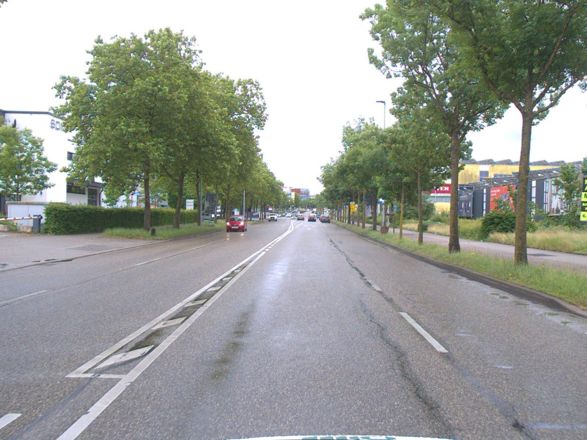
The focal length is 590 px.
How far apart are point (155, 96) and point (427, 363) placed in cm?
3109

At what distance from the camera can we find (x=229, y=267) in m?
16.8

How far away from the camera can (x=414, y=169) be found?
30.6 metres

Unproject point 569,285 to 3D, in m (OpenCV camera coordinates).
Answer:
(5.63, 1.26, 11.85)

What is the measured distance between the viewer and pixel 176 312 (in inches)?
364

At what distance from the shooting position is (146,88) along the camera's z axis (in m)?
33.7

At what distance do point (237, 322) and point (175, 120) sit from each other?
29.5 metres

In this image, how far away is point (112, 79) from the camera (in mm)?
34091

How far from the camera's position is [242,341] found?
7.03 metres

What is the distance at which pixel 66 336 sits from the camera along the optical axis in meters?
7.66

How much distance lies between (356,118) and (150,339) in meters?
55.1

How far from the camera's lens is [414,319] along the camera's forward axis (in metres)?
9.10

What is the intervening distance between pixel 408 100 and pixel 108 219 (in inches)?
1035

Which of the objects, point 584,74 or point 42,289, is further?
point 584,74

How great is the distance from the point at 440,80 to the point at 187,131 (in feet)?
69.1

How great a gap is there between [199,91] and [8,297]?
2588 centimetres

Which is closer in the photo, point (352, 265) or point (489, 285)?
point (489, 285)

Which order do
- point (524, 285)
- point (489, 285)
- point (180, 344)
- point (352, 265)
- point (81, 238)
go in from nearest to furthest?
1. point (180, 344)
2. point (524, 285)
3. point (489, 285)
4. point (352, 265)
5. point (81, 238)

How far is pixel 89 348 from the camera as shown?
6.85 metres

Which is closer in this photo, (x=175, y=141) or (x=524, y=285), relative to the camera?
(x=524, y=285)

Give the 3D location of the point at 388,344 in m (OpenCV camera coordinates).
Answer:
(1.18, 1.47, 7.29)

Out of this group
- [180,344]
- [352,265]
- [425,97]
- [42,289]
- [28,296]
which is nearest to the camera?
[180,344]

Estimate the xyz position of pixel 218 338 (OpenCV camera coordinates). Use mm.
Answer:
(-931, 1400, 7381)
